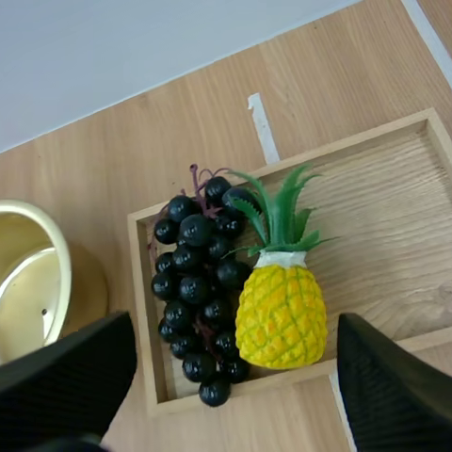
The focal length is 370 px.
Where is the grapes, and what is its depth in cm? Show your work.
Position in the image: (194, 283)
Edges: (197, 382), (208, 180)
Apparent span = sqrt((208 - 197)^2 + (382 - 180)^2) = 202 px
True span: about 13.8 cm
Distance from the camera = focal length * true span / apparent span = 370 * 13.8 / 202 = 25.3 cm
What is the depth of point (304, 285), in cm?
22.2
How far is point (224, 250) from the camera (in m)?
0.25
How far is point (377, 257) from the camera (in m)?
0.26
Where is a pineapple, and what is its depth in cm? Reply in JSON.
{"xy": [281, 315], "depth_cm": 20.9}
